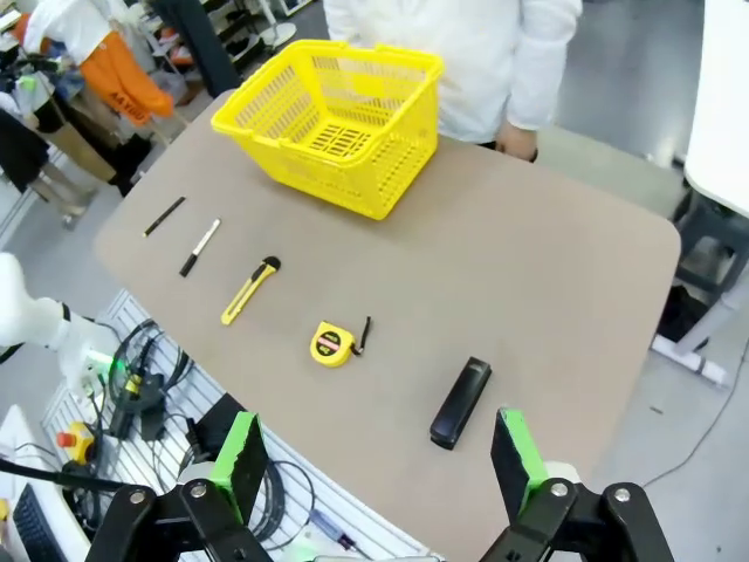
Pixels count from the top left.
physical length of the stapler	116 mm
